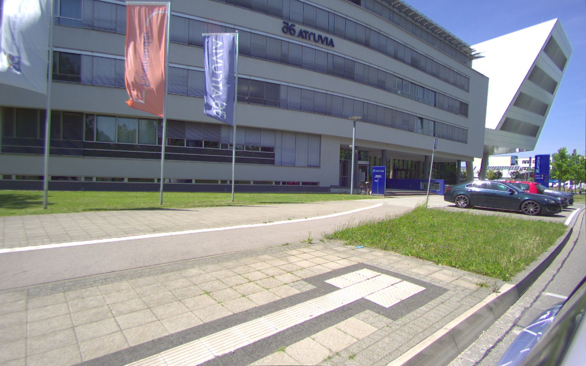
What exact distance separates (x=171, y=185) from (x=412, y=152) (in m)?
25.8

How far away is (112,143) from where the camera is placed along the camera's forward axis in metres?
19.4

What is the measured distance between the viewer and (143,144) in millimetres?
19980

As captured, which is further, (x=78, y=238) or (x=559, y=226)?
(x=559, y=226)

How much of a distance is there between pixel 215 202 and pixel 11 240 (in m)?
7.04

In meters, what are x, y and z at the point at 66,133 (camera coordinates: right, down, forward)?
(-13.70, -2.73, 18.65)

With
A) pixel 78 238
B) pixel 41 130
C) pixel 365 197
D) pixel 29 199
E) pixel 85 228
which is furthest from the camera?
pixel 41 130

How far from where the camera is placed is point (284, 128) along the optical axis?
2324cm

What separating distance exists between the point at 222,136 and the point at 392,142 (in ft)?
55.6

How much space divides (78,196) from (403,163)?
6551cm

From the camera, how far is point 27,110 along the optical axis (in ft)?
65.5

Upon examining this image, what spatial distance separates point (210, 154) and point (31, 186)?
10612 millimetres

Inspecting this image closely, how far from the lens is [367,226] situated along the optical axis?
7078 mm

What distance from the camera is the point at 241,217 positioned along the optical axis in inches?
330

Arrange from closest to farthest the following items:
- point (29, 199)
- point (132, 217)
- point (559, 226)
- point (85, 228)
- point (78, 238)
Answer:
point (78, 238) < point (85, 228) < point (132, 217) < point (559, 226) < point (29, 199)

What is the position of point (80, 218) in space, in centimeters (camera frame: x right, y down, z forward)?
(-493, 89, 716)

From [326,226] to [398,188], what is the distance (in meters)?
21.9

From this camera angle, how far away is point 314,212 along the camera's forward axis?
10315 millimetres

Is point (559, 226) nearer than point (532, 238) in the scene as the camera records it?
No

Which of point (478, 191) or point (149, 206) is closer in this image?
point (149, 206)

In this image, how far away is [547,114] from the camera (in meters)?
55.3

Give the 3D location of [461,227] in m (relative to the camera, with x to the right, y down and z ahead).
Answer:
(4.76, 1.26, 8.37)

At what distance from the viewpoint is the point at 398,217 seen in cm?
895
